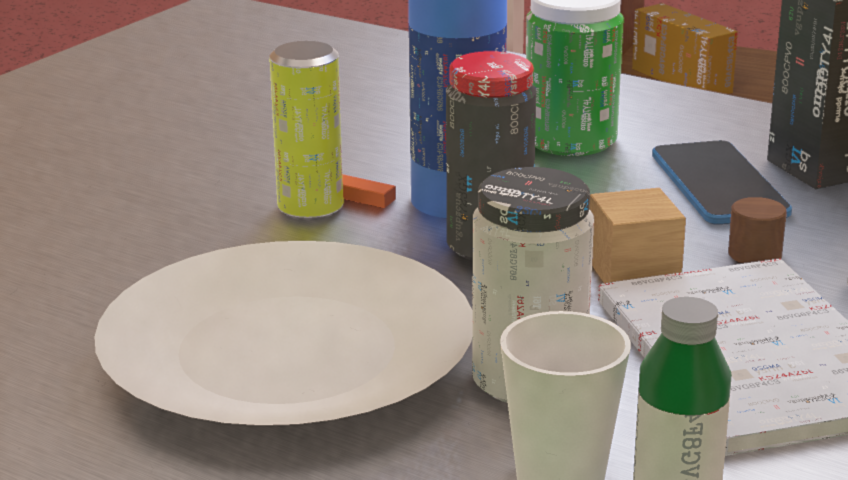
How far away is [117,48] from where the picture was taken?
64.66 inches

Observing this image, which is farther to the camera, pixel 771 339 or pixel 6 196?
pixel 6 196

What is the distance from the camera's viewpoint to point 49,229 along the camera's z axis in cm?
125.2

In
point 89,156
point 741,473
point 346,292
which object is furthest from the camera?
point 89,156

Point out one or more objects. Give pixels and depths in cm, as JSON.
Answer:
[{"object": "block", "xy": [368, 191], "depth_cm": 128.3}, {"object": "jar", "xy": [526, 258], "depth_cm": 95.9}]

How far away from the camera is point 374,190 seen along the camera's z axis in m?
1.282

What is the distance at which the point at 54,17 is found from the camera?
3.826 metres

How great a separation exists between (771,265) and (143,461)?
479mm

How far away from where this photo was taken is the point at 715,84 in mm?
2396

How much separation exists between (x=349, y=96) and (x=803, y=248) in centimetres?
49.0

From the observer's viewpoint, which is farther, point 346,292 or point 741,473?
point 346,292

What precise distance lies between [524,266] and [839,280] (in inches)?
12.43

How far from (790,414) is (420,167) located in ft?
1.311

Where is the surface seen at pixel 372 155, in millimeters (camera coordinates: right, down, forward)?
(-45, -73, 1381)

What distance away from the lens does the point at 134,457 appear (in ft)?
3.156

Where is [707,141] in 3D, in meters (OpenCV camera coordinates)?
(0.246, -0.085, 1.382)

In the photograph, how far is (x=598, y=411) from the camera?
0.885 meters

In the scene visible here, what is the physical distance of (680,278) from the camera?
3.737ft
